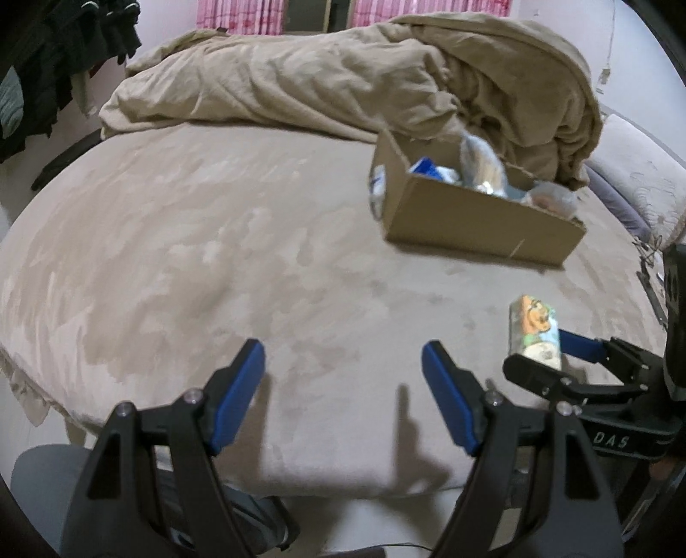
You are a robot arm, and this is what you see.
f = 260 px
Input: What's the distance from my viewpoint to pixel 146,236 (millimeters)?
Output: Its depth is about 185 millimeters.
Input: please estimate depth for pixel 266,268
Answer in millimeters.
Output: Approximately 181 millimeters.
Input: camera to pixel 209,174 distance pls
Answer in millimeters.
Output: 269 millimeters from the camera.
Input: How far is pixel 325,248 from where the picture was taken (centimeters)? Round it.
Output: 20 centimeters.
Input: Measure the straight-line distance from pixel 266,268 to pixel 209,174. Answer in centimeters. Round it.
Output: Just about 18 centimeters.
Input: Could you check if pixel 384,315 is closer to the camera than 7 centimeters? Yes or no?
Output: No.
